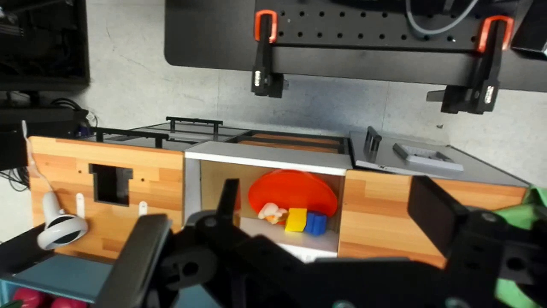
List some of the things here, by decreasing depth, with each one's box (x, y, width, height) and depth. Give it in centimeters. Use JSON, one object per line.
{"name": "yellow block", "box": [285, 208, 22, 24], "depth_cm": 68.0}
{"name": "white and orange toy", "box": [258, 202, 30, 22], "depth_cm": 68.0}
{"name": "red plate", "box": [248, 170, 90, 47], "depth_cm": 65.9}
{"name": "blue block", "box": [304, 212, 23, 24], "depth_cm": 65.8}
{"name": "blue storage bin", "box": [0, 255, 220, 53], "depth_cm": 64.4}
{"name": "green cloth", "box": [496, 187, 51, 121], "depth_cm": 51.3}
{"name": "black orange clamp", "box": [251, 10, 33, 88], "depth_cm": 44.0}
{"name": "black orange clamp", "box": [426, 15, 88, 99], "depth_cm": 36.5}

